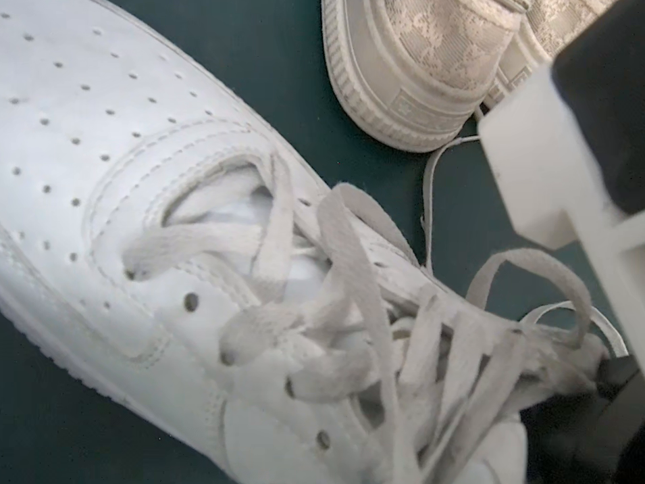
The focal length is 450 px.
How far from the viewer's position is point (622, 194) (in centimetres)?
7.0

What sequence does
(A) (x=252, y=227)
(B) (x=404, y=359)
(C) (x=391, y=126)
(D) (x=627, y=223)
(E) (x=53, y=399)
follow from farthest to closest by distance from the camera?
(C) (x=391, y=126) > (E) (x=53, y=399) > (A) (x=252, y=227) > (B) (x=404, y=359) > (D) (x=627, y=223)

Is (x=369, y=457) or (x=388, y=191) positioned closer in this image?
(x=369, y=457)

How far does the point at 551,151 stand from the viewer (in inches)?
3.15

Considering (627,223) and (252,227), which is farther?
(252,227)

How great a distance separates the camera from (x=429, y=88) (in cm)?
19.2

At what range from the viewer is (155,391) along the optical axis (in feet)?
0.38

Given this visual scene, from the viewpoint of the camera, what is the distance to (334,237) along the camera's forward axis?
10.9cm

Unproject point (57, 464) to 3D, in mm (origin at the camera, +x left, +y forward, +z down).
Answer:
(77, 147, 63)

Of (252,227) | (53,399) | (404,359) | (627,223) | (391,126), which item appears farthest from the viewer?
(391,126)

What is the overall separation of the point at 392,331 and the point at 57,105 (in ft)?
0.34

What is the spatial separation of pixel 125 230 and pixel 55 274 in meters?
0.02

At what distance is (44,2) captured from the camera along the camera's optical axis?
0.15 metres

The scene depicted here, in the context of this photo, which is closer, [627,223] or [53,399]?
[627,223]

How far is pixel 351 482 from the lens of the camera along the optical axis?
0.09m

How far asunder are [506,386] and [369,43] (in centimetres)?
15.0

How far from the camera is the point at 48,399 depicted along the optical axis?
15.1 cm

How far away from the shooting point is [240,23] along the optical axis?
21.5 centimetres

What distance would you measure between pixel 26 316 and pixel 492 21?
18.3 cm

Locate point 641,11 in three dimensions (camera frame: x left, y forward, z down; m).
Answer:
(-0.049, 0.065, -0.033)

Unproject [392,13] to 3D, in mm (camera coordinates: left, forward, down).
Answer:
(-30, 186, -85)

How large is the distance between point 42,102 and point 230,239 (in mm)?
63

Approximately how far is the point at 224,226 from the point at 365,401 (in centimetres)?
5.1
